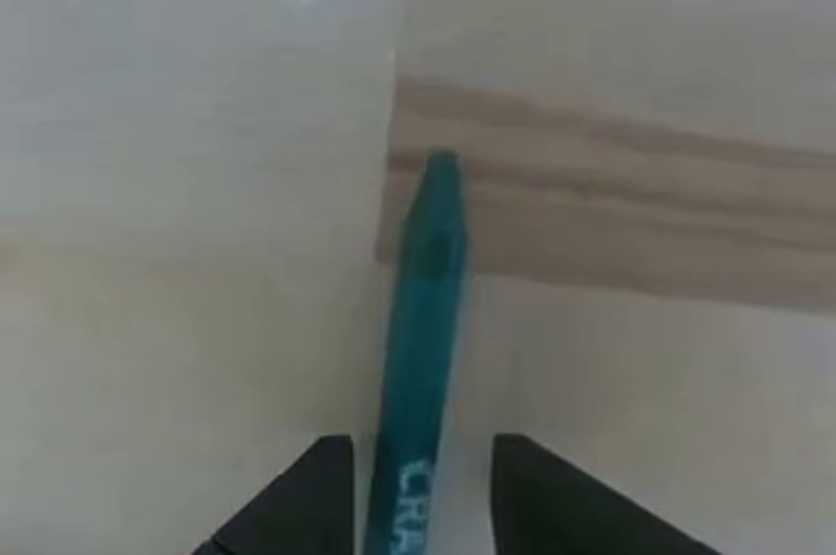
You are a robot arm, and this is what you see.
In this wrist-cam shot, should you move up or down to point straight at the green pen?
A. down B. up
B
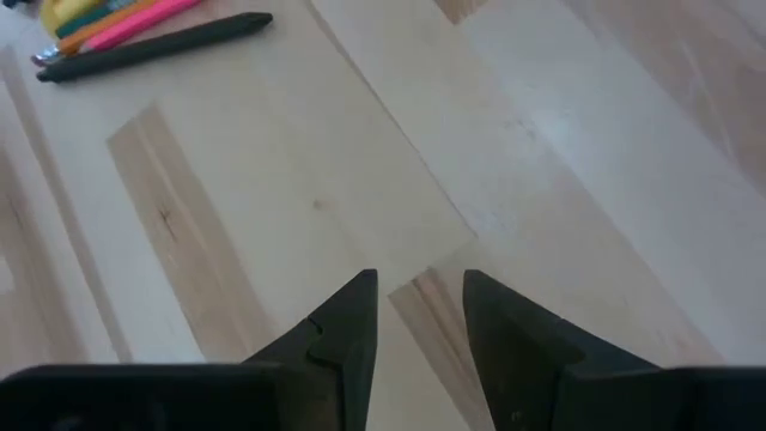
In this wrist-cam shot, should you move up or down to point straight at the black pen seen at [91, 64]?
A. up B. down
A
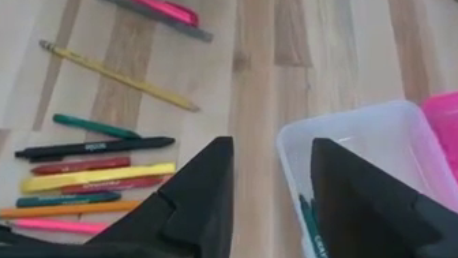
In this wrist-cam shot, should you move up or down to point straight at the pink pen seen at [37, 224]?
A. up B. down
B
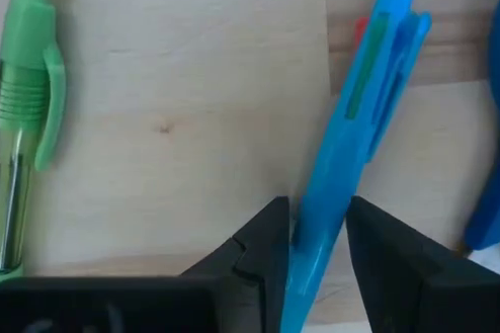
In this wrist-cam shot, should you move up or down to point straight at the green pen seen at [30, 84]?
A. down B. up
B
